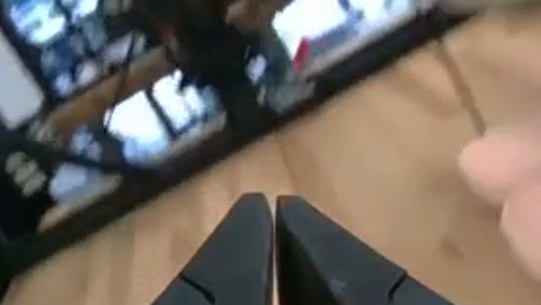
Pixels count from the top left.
From the lens, the point at column 215, row 149 is about 0.784 m away.
The nearer to the camera, of the point at column 473, row 92 and the point at column 129, row 87, is the point at column 473, row 92.
Relative to the camera, the point at column 2, row 266 sits at a depth of 0.791 m.
In camera coordinates, the point at column 452, row 292 has a depth of 0.394 m.
The point at column 153, row 26 is at a depth of 0.591 m.
From where the picture was taken, the point at column 356, row 137 is about 0.653 m away.
